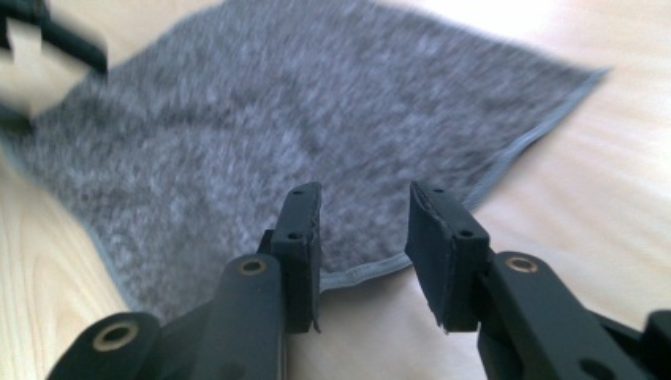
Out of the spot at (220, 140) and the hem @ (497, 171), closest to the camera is the hem @ (497, 171).
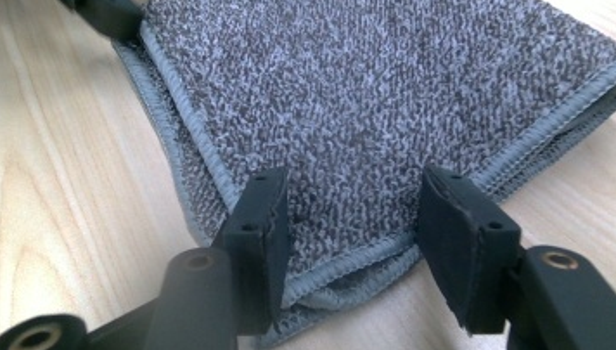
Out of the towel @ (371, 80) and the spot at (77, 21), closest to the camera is the towel @ (371, 80).
